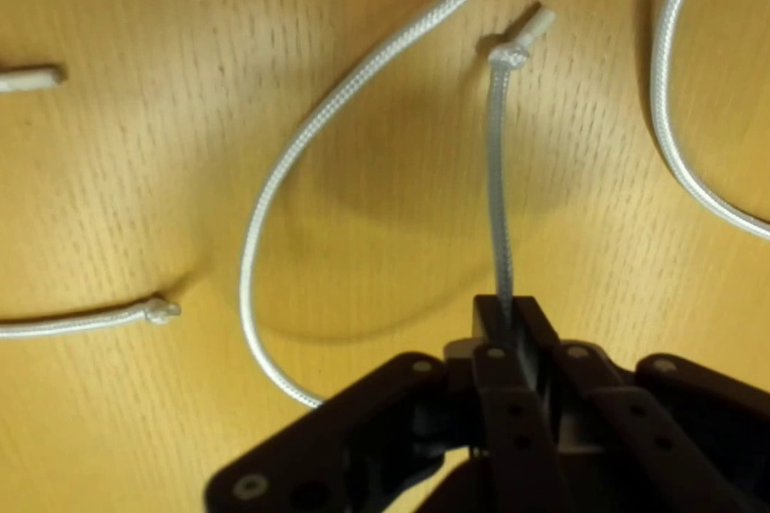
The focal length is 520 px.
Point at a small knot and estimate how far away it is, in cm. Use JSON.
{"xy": [510, 54], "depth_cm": 18.9}
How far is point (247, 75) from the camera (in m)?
0.190
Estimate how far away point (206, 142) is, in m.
0.201
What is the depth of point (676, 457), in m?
0.085
